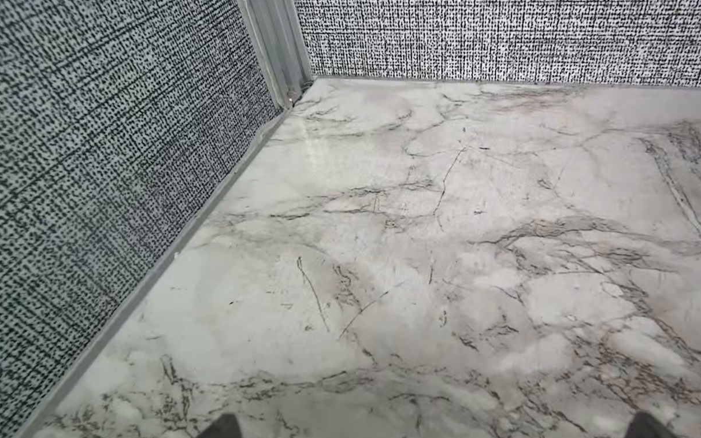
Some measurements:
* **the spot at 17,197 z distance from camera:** 28.9 cm
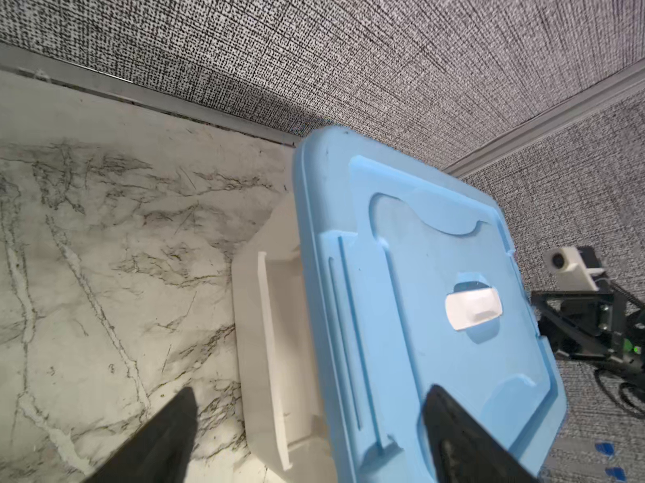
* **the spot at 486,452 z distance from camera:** 6.6 cm
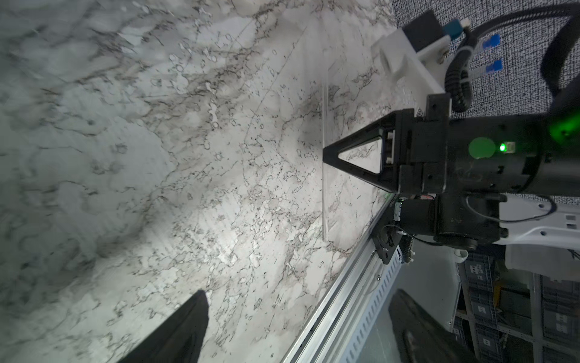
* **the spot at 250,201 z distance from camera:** 20.2 cm
